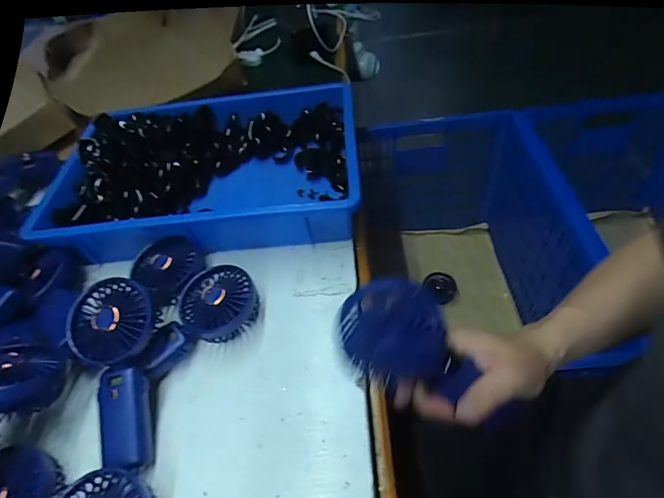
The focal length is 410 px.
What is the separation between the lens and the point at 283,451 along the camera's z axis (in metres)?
0.389

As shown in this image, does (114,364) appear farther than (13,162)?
No

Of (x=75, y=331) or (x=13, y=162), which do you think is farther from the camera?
(x=13, y=162)

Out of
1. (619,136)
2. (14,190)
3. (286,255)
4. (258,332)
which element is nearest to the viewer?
(258,332)

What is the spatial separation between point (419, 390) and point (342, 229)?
0.235 metres

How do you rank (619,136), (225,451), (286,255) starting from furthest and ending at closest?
(619,136) > (286,255) > (225,451)

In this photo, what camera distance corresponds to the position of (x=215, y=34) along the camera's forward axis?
2.552 ft

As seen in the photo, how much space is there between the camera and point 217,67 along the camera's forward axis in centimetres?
84.1

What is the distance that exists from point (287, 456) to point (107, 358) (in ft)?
0.667

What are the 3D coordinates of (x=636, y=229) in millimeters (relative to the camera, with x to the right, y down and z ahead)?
(950, -61, 1287)

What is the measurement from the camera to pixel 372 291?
0.327m

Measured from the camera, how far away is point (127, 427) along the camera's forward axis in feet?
1.279

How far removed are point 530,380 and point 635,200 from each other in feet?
4.793

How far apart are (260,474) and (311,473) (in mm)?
47

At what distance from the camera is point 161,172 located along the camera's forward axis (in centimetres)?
60.1

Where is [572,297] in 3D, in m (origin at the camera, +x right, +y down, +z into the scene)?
(0.242, 0.049, 0.416)

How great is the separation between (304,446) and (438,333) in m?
0.182

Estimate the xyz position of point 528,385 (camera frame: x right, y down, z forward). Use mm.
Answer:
(165, 114, 347)

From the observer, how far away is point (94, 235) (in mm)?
529

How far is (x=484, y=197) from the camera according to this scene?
54.08 inches

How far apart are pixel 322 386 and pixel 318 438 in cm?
5.3

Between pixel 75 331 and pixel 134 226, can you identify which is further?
pixel 134 226

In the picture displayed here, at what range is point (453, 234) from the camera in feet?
4.488
